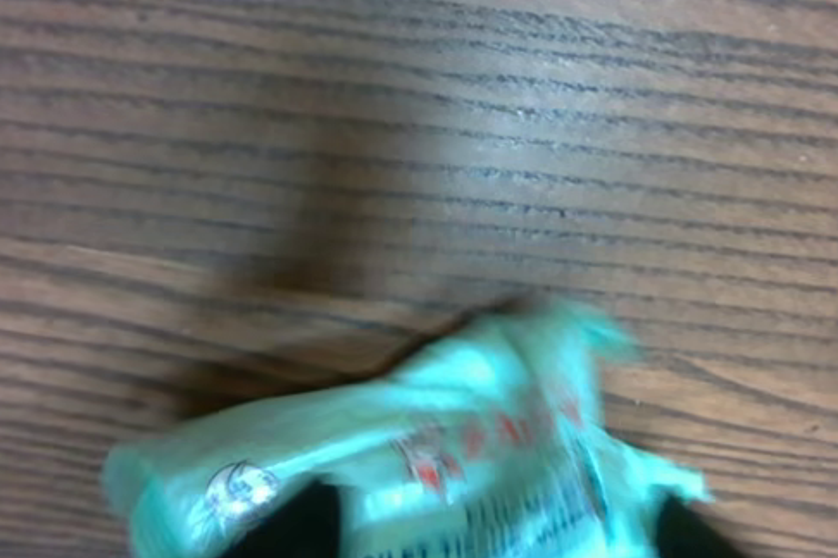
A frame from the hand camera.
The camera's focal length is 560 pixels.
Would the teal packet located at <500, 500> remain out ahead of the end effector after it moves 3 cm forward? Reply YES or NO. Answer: NO
